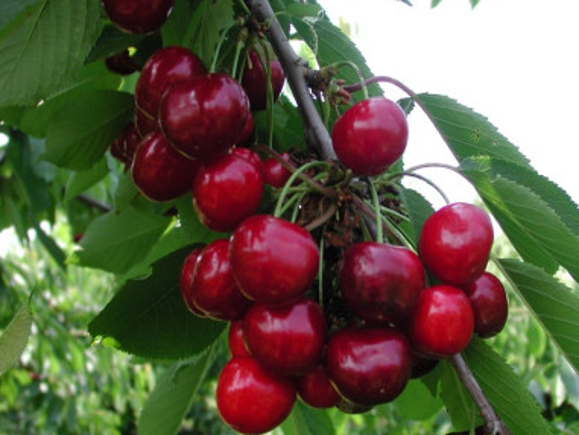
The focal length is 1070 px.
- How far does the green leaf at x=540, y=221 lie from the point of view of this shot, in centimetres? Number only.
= 32.0
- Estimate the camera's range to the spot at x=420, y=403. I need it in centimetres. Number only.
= 41.0
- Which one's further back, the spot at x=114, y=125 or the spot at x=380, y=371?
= spot at x=114, y=125
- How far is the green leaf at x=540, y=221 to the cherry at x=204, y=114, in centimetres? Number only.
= 10.5
